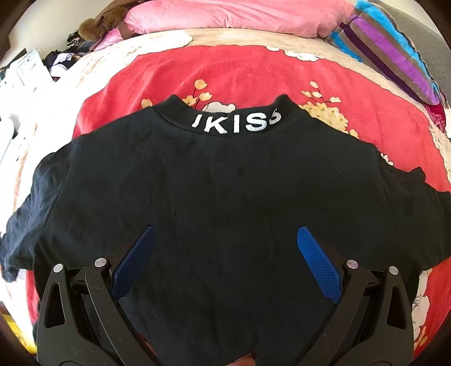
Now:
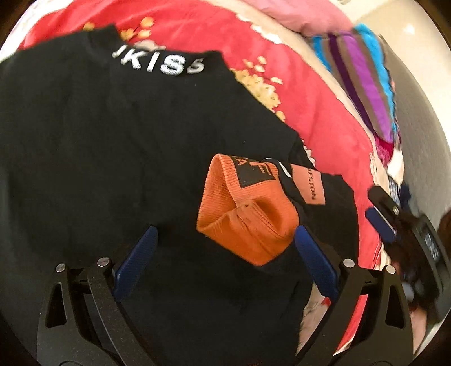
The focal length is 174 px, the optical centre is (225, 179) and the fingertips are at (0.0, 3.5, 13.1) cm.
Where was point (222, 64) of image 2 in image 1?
[293, 106]
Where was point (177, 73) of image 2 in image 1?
[262, 128]
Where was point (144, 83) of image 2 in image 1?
[238, 147]
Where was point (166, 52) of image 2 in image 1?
[244, 112]
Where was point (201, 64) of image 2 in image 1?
[277, 113]
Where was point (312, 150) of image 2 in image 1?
[388, 154]
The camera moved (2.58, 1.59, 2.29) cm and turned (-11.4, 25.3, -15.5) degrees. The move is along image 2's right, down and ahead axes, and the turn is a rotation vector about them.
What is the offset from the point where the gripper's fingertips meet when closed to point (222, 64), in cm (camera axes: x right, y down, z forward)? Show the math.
Match in image 1: (293, 106)
Lens distortion: too large to triangulate
Depth: about 15.3 cm
Right of the camera: about -0.3 cm
Down from the camera: about -12.1 cm
From the fingertips = (right, down, depth) - fingertips = (-0.3, -12.1, 15.3) - (0.0, 3.5, 13.1) = (-0.3, -15.6, 2.2) cm
Would the fingertips close on that exact spot? no
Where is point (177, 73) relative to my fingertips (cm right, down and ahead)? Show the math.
Match in image 1: (262, 128)
Lens distortion: too large to triangulate
Depth: about 13.1 cm
Right of the camera: about -4.3 cm
Down from the camera: about -9.6 cm
From the fingertips = (right, down, depth) - fingertips = (-4.3, -9.6, 13.1) - (0.0, 3.5, 13.1) = (-4.3, -13.1, 0.0) cm
Would the fingertips close on that exact spot? no
